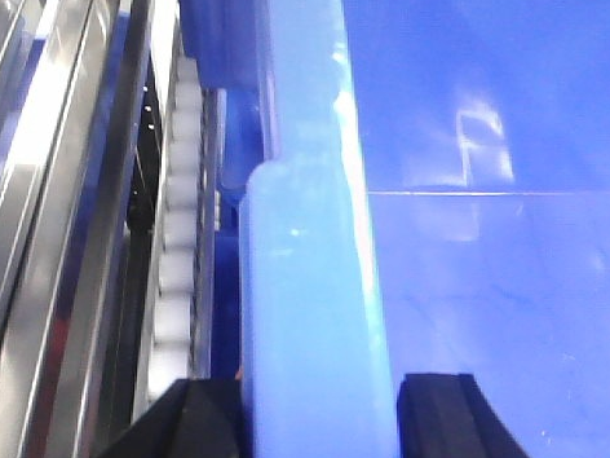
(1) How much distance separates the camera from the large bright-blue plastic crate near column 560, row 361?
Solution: 293 millimeters
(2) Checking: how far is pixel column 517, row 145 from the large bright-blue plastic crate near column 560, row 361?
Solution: 104 millimeters
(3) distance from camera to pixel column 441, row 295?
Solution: 300 millimeters
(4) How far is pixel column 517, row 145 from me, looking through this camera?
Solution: 313 millimeters
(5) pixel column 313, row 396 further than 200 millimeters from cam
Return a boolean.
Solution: false
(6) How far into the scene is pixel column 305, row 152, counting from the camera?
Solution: 110 millimeters
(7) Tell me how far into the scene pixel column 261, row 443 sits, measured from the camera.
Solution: 87 millimeters
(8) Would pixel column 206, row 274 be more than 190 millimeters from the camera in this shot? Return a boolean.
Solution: true
